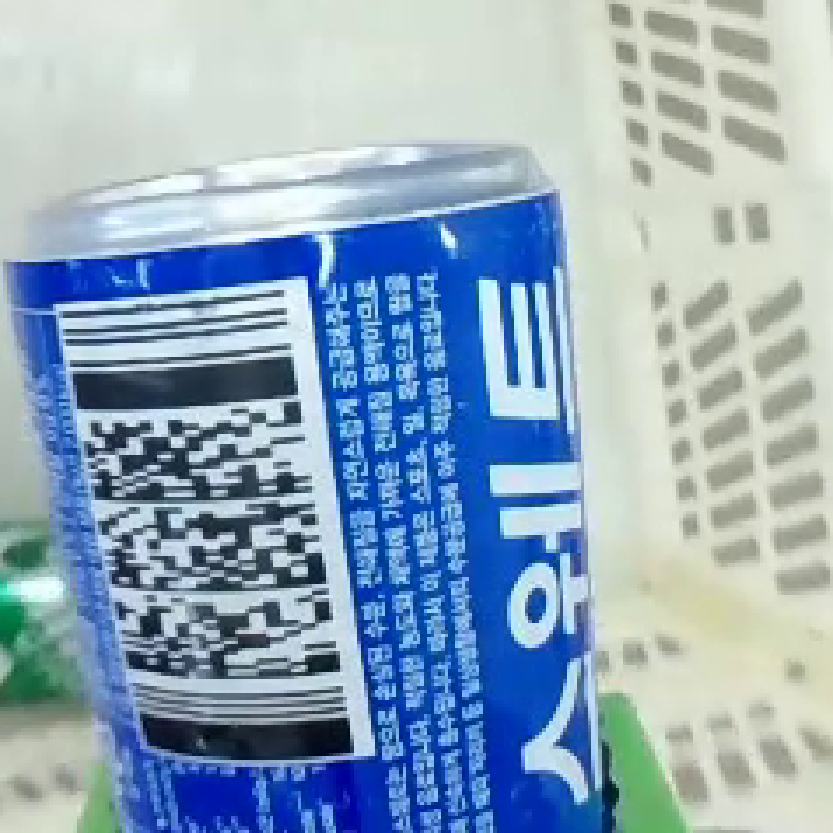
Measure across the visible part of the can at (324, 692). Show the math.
Real span ≈ 4.4 cm
Endpoints: (106, 726), (591, 651)
Apparent span = √((591 - 106)² + (726 - 651)²) = 491 px
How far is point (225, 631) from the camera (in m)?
0.103
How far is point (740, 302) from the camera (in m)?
0.324
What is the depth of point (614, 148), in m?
0.382
